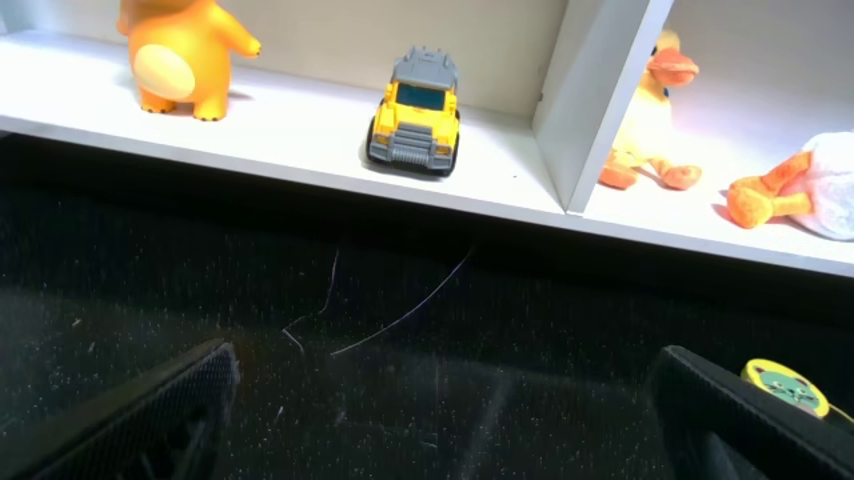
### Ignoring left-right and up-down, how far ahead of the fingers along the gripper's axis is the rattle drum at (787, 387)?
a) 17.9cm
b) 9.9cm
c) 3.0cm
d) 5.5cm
a

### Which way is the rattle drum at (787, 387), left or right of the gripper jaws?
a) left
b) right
b

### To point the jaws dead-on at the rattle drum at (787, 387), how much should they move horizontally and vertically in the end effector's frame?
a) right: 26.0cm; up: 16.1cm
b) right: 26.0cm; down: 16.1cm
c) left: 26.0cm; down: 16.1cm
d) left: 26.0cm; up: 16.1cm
b

